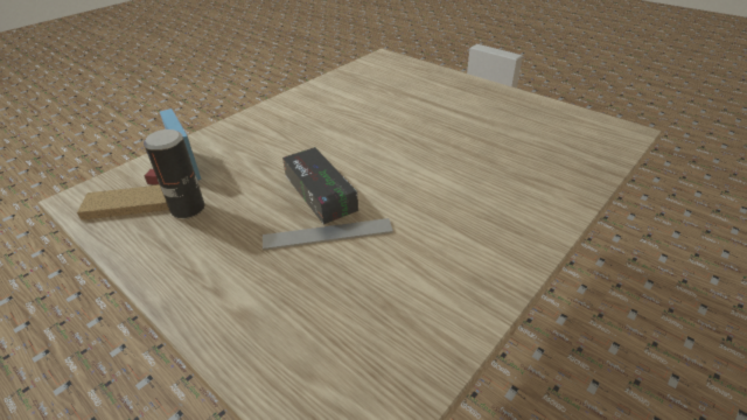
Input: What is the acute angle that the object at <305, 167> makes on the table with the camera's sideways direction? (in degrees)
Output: 59
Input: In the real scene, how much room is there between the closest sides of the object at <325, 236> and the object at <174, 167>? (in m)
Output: 0.122
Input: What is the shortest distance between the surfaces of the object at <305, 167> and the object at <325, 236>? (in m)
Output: 0.009
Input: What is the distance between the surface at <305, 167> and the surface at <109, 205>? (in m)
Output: 0.312
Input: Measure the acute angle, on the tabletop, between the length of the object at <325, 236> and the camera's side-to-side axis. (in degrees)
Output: 10
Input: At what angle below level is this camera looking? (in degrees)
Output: 40
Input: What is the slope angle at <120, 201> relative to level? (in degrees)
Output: 1
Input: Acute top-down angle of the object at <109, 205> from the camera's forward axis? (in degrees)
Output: 82
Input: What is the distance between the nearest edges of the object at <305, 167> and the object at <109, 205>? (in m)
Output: 0.186
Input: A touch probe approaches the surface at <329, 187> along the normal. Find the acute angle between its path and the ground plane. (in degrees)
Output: 90
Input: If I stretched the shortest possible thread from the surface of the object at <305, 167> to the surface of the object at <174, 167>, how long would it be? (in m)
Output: 0.141
